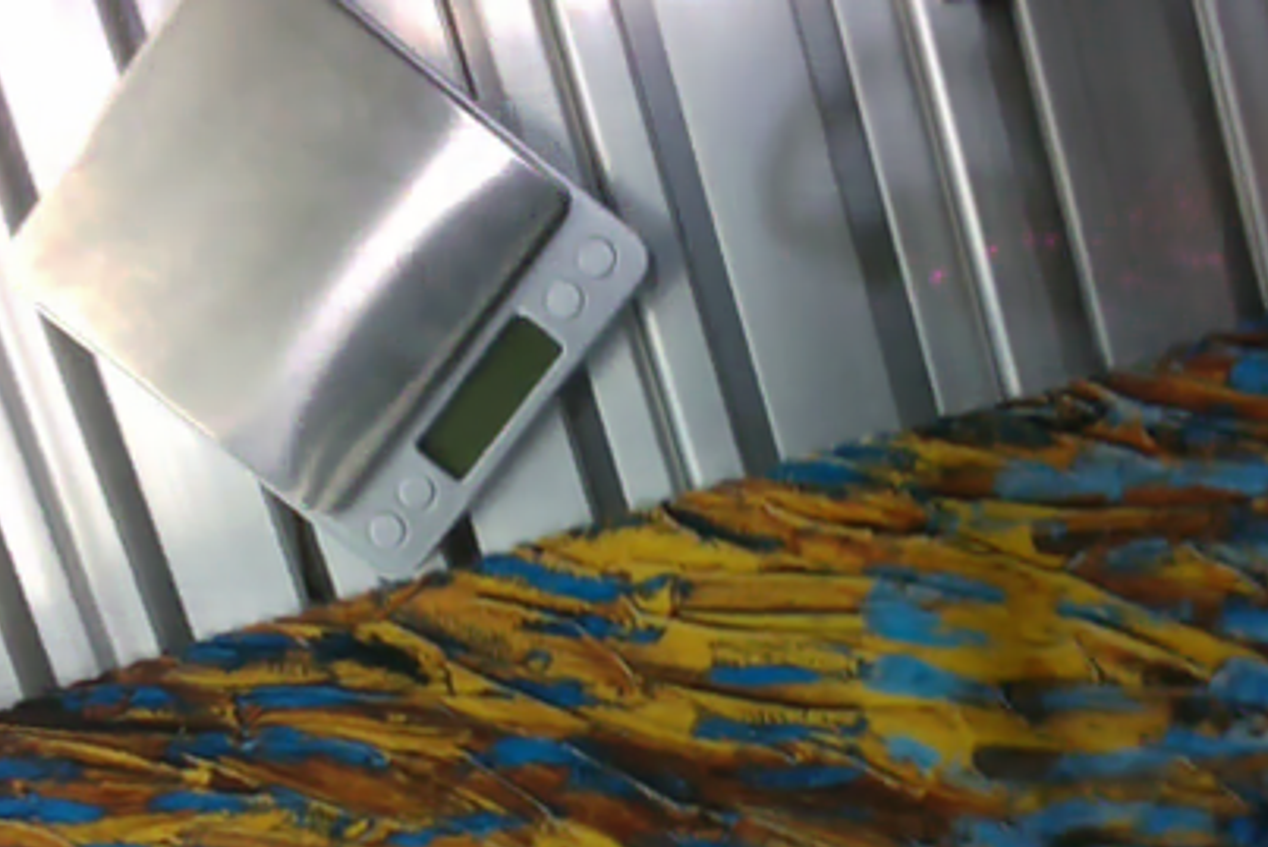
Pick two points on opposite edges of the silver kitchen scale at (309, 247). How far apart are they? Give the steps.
Actual size ~ 12.0 cm
Edge pixels: (115, 97), (530, 420)
Size in pixels = sqrt((530 - 115)**2 + (420 - 97)**2) = 526 px
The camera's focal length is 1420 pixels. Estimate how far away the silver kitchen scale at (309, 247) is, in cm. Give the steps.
Distance from the camera = focal length * actual size / size in pixels = 1420 * 12.0 / 526 = 32.4 cm
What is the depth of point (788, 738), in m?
0.359
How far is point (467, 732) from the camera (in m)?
0.366
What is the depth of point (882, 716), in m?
0.356
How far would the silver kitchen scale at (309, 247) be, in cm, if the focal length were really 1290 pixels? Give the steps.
Distance from the camera = focal length * actual size / size in pixels = 1290 * 12.0 / 526 = 29.4 cm
